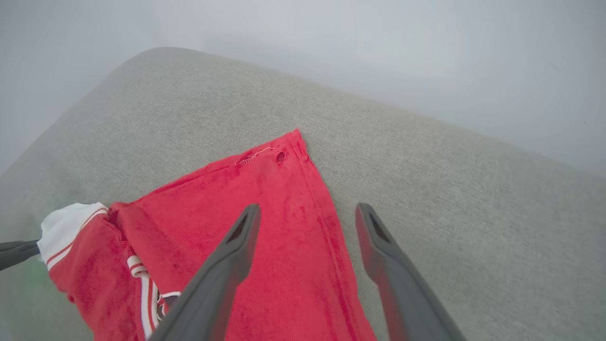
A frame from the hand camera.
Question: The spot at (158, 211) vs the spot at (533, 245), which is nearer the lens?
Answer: The spot at (533, 245) sits closer.

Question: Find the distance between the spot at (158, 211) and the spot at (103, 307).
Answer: Best guess: 9.8 cm.

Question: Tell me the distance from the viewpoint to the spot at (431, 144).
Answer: It's roughly 24.6 cm from the lens.

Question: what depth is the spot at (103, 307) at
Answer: The depth is 20.1 cm.

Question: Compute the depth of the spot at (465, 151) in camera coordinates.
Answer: I'd say 23.5 cm.

